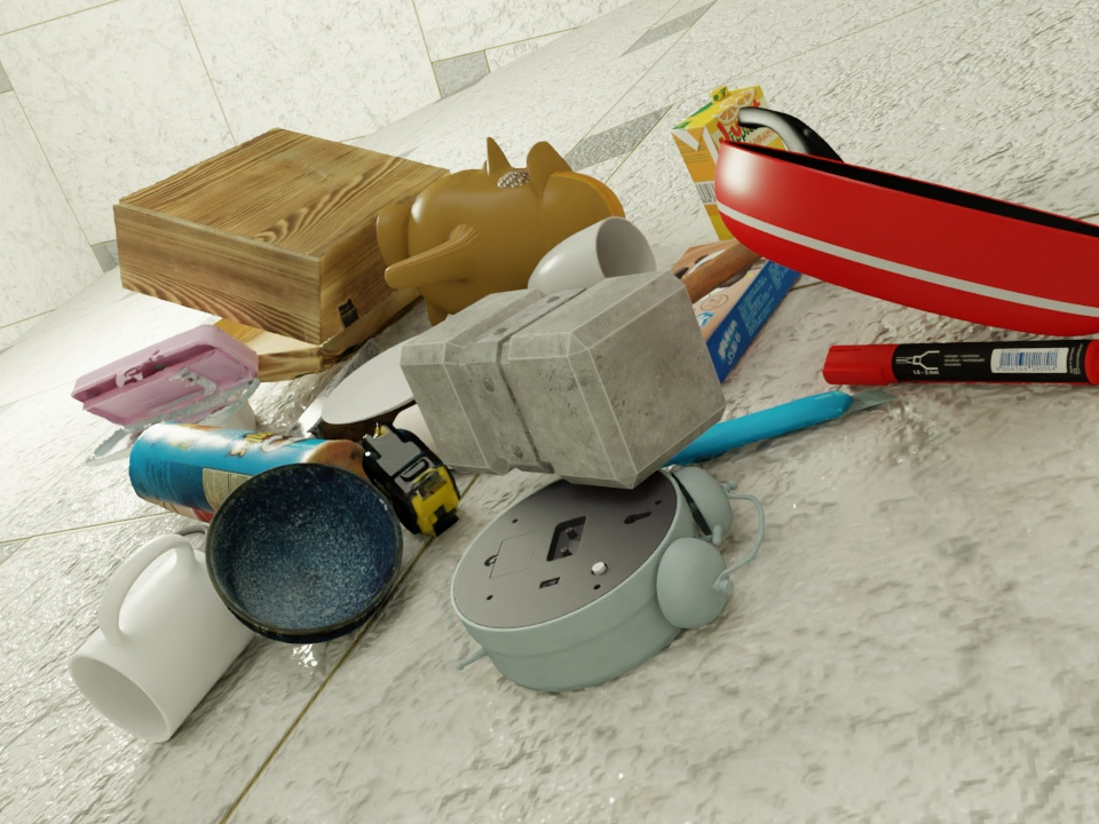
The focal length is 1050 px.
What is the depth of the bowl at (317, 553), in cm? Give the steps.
Edges: (206, 553), (402, 553)
Actual span across the view: about 11.9 cm
Span in the image = 402 - 206 = 196 px
Distance from the camera = focal length * actual span / span in the image = 1050 * 11.9 / 196 = 63.8 cm
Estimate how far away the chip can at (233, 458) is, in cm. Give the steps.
Edges: (129, 453), (366, 479)
Actual span across the view: about 17.5 cm
Span in the image = sqrt((366 - 129)^2 + (479 - 453)^2) = 238 px
Distance from the camera = focal length * actual span / span in the image = 1050 * 17.5 / 238 = 77.2 cm
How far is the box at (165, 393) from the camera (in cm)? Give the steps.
Edges: (74, 399), (259, 359)
Actual span across the view: about 17.8 cm
Span in the image = sqrt((259 - 74)^2 + (399 - 359)^2) = 189 px
Distance from the camera = focal length * actual span / span in the image = 1050 * 17.8 / 189 = 98.9 cm
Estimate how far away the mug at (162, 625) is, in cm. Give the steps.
Edges: (204, 558), (87, 699)
Actual span across the view: about 10.9 cm
Span in the image = sqrt((204 - 87)^2 + (699 - 558)^2) = 183 px
Distance from the camera = focal length * actual span / span in the image = 1050 * 10.9 / 183 = 62.5 cm
